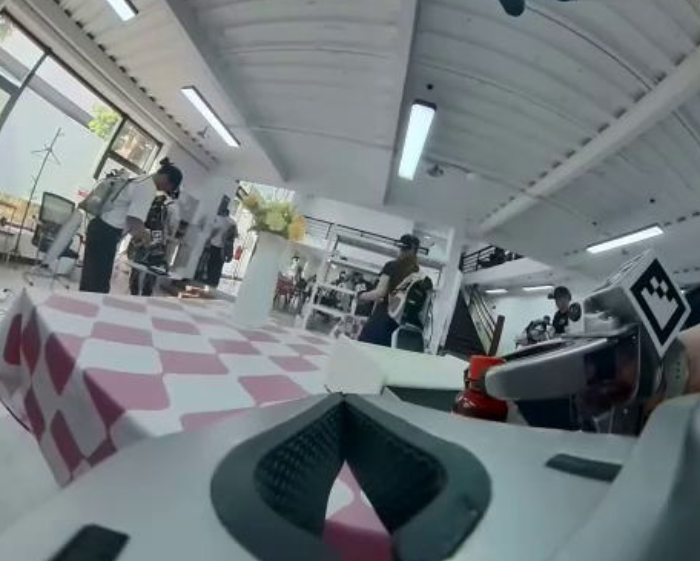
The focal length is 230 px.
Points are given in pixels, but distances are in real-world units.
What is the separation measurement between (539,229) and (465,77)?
3143mm

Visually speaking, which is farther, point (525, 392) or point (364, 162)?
point (364, 162)

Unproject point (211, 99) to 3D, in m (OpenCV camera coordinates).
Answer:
(-1.981, -2.567, 2.475)

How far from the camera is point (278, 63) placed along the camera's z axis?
5.836 feet

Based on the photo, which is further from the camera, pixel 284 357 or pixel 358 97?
pixel 358 97

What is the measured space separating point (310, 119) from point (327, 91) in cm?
58.7

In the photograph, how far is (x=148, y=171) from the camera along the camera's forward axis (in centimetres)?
315.6

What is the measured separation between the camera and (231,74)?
6.440 feet

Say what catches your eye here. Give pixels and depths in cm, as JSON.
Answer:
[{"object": "bottle", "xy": [479, 389], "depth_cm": 16.0}]

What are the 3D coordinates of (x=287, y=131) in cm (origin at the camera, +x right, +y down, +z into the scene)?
(-86.1, -205.7, 280.4)

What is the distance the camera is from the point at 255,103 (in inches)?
96.46

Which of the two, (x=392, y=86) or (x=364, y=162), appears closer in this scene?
(x=392, y=86)

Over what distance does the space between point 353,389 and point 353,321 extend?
1.96 metres

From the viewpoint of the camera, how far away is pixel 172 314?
1.343ft

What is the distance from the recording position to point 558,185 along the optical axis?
2.02 meters

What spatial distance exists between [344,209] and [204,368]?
4575 millimetres

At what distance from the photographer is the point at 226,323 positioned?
1.652 ft

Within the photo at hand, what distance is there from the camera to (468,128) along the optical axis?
2.03m
